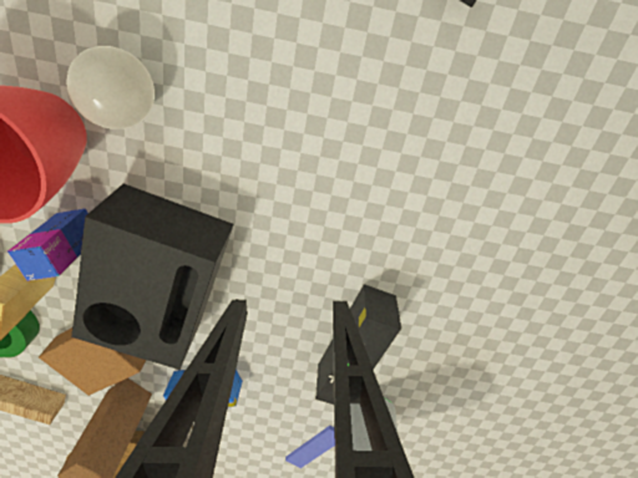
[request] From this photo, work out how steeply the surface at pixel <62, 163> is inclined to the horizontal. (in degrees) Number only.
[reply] 83
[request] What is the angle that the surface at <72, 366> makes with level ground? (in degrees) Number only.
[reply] 0
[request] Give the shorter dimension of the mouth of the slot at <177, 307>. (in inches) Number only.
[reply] 0.6
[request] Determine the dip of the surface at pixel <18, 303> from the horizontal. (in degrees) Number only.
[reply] 90
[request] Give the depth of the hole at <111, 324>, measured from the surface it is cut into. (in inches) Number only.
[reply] 1.0
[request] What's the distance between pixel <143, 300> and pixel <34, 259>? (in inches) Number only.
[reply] 2.7
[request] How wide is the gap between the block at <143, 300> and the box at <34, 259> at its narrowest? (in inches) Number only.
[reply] 0.4
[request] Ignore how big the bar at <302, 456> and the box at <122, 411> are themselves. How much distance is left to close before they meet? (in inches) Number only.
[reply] 6.1
